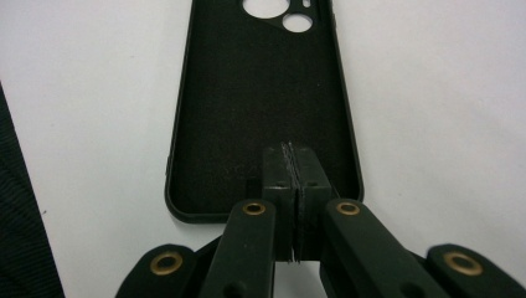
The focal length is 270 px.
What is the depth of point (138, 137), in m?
0.126
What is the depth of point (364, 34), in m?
0.154
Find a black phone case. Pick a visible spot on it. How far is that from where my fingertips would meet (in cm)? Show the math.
Where the fingertips would meet: at (283, 164), depth ≈ 11.2 cm
Black phone case: at (263, 94), depth ≈ 13.4 cm
Forward = object depth - fingertip depth = 13.4 - 11.2 = 2.2 cm
Right of the fingertips ≈ -0.8 cm
Down from the fingertips ≈ -3.3 cm
Distance = √(forward² + right² + down²) = √(2.2² + (-0.8)² + (-3.3)²) = 4.0 cm
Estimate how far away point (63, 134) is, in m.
0.127
